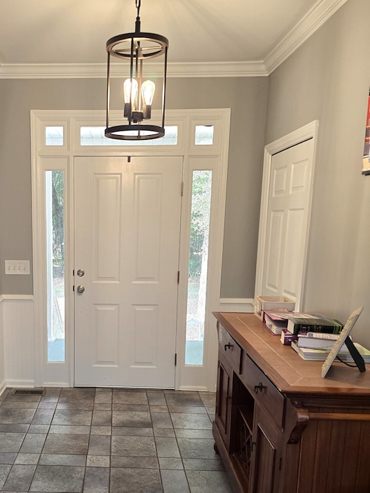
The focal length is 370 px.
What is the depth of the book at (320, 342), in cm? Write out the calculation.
Edge pixels: (297, 338), (336, 342)
Physical size ~ 16.8 cm
Size in pixels = sqrt((336 - 297)**2 + (342 - 338)**2) = 39 px
Distance = focal length * physical size / size in pixels = 370 * 16.8 / 39 = 159.4 cm
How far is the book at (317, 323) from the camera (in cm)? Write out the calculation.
Edge pixels: (287, 325), (341, 325)
Physical size ~ 25.0 cm
Size in pixels = 341 - 287 = 54 px
Distance = focal length * physical size / size in pixels = 370 * 25.0 / 54 = 171.3 cm
